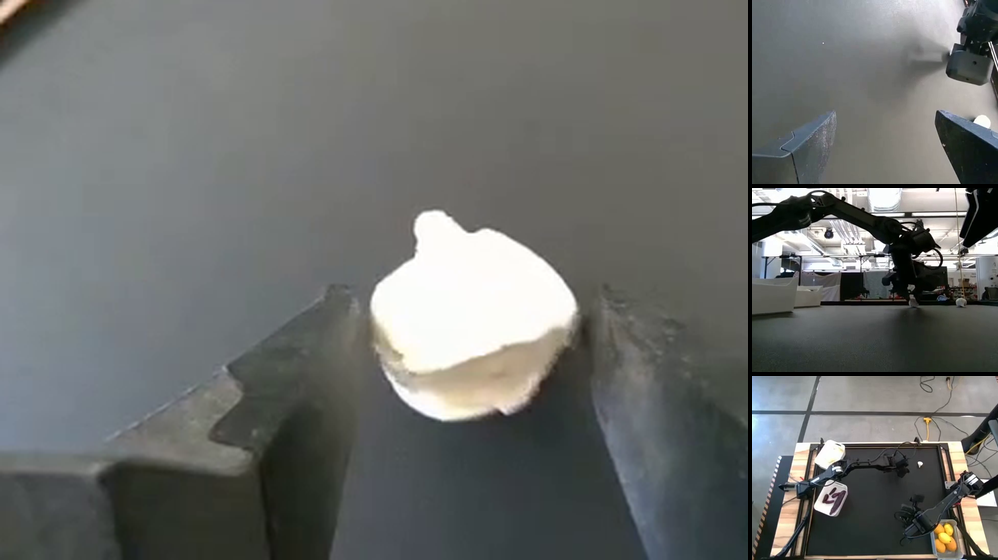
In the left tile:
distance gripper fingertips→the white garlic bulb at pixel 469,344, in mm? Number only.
8
